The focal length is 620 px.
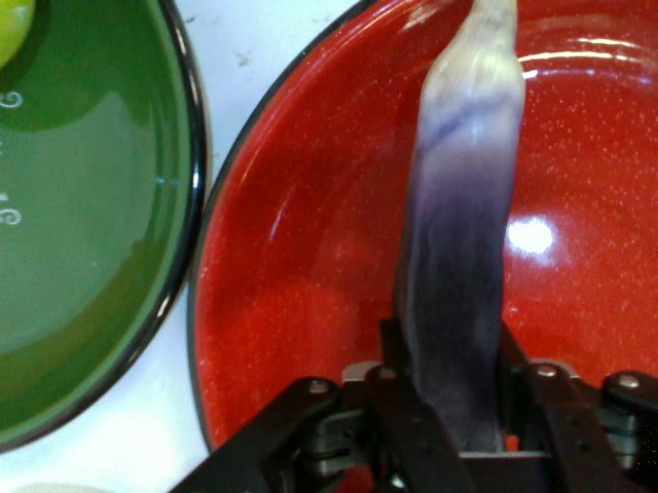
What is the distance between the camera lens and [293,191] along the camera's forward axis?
0.716 ft

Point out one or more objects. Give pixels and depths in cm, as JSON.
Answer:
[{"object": "red plate", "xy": [308, 308], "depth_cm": 23.1}, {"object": "eggplant", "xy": [459, 298], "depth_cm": 15.8}]

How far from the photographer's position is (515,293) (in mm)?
222

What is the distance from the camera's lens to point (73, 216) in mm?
241

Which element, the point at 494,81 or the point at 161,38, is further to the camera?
the point at 161,38

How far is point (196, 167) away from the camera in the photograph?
0.671 feet

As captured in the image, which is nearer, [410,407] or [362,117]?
[410,407]

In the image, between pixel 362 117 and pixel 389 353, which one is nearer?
pixel 389 353

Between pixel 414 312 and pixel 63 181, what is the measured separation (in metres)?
0.153

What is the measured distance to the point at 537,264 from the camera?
22.0cm

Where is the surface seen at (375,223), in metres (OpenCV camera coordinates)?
(0.017, -0.008, 0.226)

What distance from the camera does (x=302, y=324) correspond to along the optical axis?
0.231 meters

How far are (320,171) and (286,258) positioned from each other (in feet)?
0.112

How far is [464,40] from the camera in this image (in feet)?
0.530

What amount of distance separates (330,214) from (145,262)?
0.071 metres

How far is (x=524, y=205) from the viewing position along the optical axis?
0.219 meters

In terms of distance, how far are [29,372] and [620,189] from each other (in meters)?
0.228

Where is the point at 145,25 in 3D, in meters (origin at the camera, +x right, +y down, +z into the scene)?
(-0.061, -0.073, 0.207)
